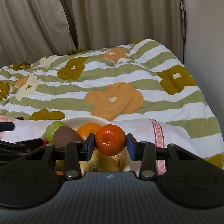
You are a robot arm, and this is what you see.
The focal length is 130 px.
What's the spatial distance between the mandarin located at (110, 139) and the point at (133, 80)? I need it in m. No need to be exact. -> 0.56
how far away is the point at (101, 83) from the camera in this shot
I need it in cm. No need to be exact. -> 69
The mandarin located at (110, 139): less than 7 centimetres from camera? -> no
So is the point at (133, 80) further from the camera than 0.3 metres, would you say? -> yes
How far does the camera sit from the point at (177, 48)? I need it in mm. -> 998
